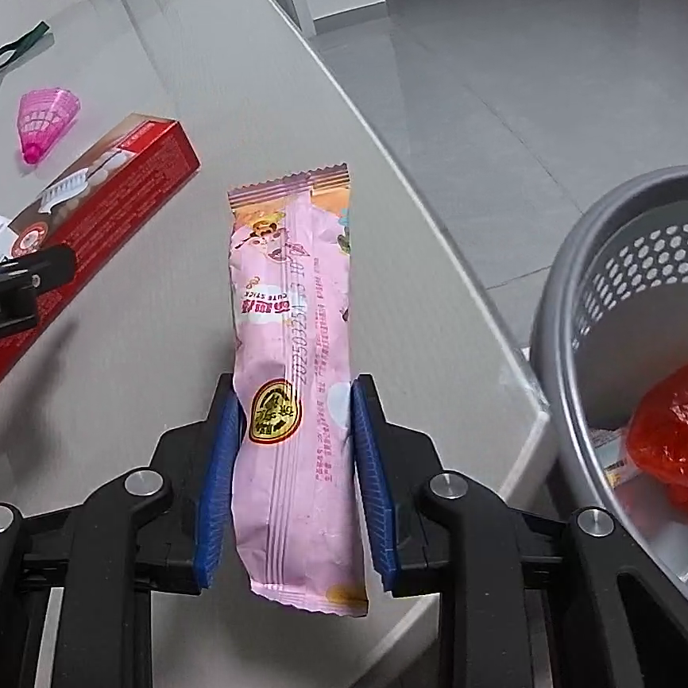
Prompt: Set the gripper width for the pink snack wrapper: how wide is it, in millimetres? Leave out the unit.
Response: 26

Prompt: Give the depth of the red crumpled bag relative to the camera. Answer in millimetres. Leave out the unit.
Response: 261

Prompt: distance from camera to the pink snack wrapper, in millimetres? Leave out the unit.
Response: 116

